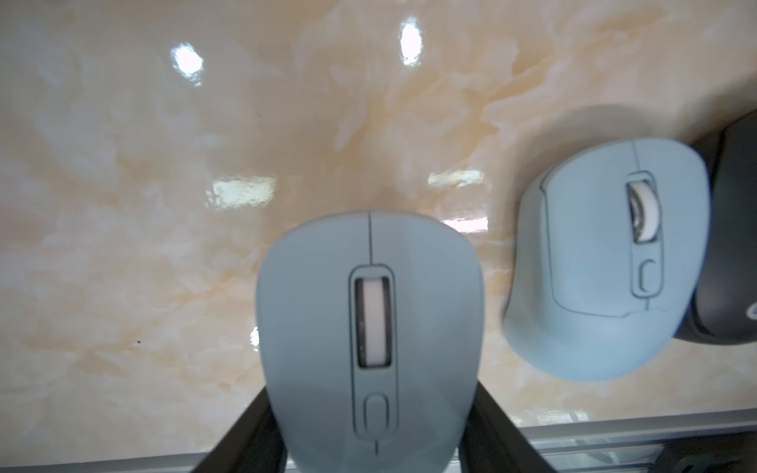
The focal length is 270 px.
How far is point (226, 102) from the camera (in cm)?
9.3
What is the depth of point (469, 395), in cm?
6.6
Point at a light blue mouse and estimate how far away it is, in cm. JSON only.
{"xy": [613, 219], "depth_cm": 8.6}
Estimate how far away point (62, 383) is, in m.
0.147
